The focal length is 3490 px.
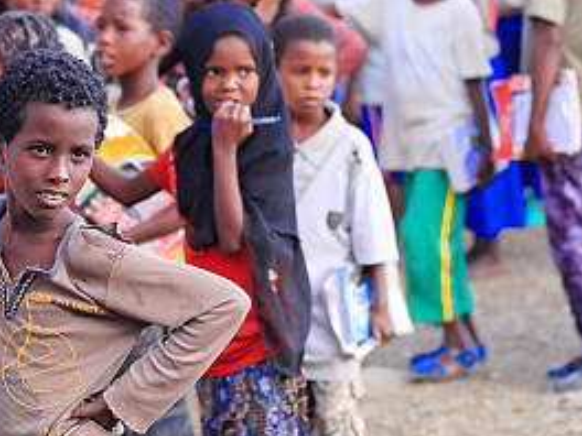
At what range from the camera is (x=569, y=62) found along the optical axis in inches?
550

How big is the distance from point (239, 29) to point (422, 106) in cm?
438

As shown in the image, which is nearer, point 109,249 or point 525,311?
point 109,249

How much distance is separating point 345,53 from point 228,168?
178 inches

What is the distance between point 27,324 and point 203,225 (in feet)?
7.11

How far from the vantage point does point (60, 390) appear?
6910mm

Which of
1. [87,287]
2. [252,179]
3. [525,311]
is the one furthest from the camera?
[525,311]

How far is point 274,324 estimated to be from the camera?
9.08 meters

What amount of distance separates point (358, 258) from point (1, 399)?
3.38m

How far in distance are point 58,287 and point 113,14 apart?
3903 millimetres

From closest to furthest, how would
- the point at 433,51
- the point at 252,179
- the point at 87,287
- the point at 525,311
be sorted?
the point at 87,287, the point at 252,179, the point at 433,51, the point at 525,311

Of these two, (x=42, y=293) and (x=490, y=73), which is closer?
(x=42, y=293)

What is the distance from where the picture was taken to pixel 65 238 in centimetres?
690

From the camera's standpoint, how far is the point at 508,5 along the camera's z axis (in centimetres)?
1671

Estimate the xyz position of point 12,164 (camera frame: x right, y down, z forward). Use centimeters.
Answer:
(-56, -11, 697)

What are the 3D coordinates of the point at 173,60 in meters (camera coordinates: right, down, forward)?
(-0.35, -0.47, 10.41)

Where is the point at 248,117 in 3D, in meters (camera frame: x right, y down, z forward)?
(-0.11, -0.25, 8.75)

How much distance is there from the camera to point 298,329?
922cm

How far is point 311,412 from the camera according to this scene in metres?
10.3

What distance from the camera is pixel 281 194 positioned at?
361 inches

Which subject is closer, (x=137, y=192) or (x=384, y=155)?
(x=137, y=192)

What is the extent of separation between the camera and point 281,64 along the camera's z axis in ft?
34.0

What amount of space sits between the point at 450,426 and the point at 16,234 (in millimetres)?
5913
